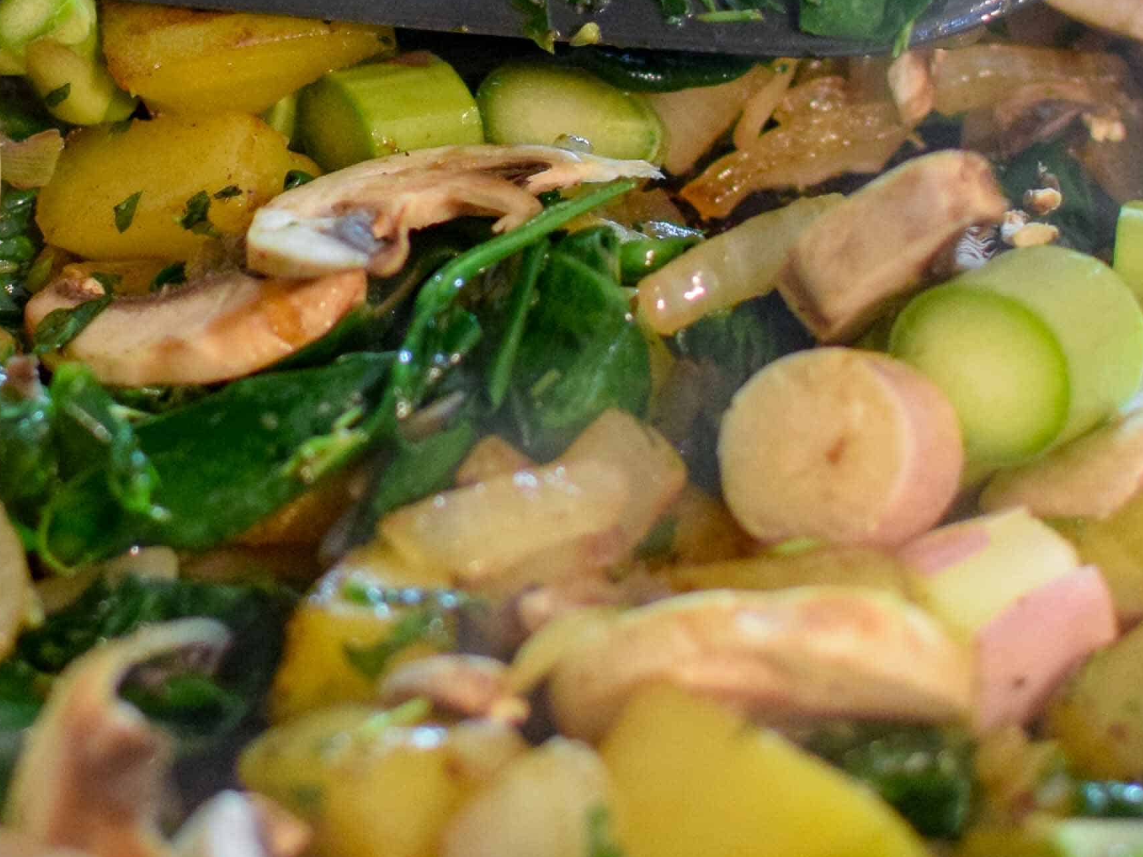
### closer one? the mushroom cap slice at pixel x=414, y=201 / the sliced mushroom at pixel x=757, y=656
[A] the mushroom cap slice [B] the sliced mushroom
[B]

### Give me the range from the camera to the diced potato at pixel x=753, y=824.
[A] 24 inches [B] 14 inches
[B]

